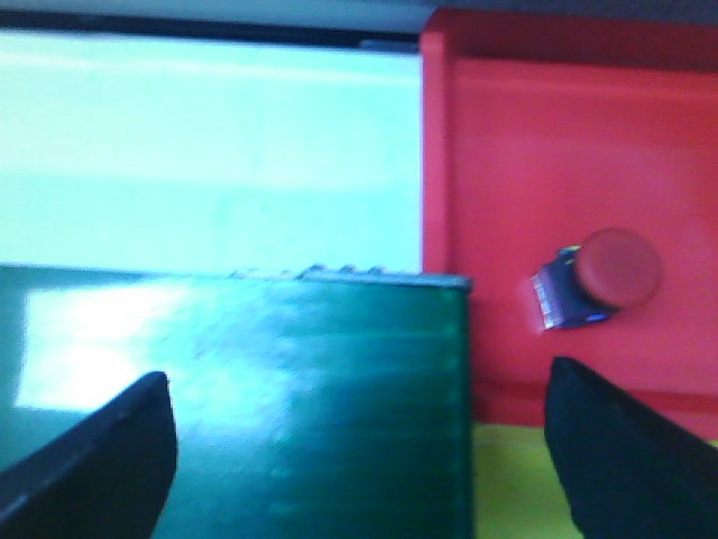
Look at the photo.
1. What's the z-distance of the spot at [347, 493] from the camera?
23.4 centimeters
2. Pick the nearer of the spot at [98, 412] and the spot at [316, 55].
the spot at [98, 412]
3. Is the spot at [209, 157] less than 16 centimeters from the camera? Write 1 for yes and 0 for no.
0
4. Determine whether the spot at [85, 334] or the spot at [570, 113] is closer to the camera.
the spot at [85, 334]
